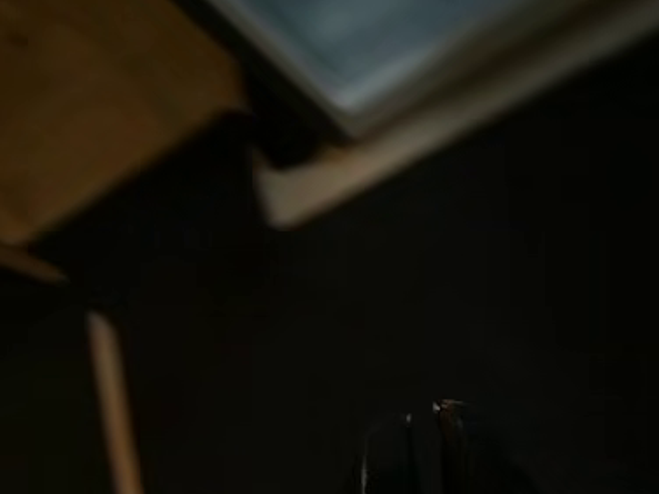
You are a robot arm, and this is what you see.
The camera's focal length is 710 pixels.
- What's the depth to the point at (419, 53), in centimetres? Answer in a sentence.
- The point at (419, 53) is at a depth of 72.9 cm.
- please estimate depth for the point at (347, 30)
Give it in centimetres. Answer in a sentence.
- The distance from the camera to the point at (347, 30) is 69.3 cm.
- Is the point at (141, 188) at a shallower depth than the point at (409, 112)? Answer yes or no.
- no
- How far away does the point at (360, 65) sit from the point where this was shot, in centimetres? Answer in a sentence.
- In camera coordinates, the point at (360, 65) has a depth of 73.2 cm.
- Is the gap between the camera and the point at (430, 433) smaller than 4 cm? Answer yes or no.
- no
- How far off is the point at (127, 174) from the point at (360, 65), in centimetres? Answer in a sentence.
- The point at (127, 174) lies at a distance from the point at (360, 65) of about 47.2 cm.
- Give me the range from the camera to the point at (127, 174). Give it in centimetres. Answer in a sentence.
- The camera depth at the point at (127, 174) is 106.4 cm.
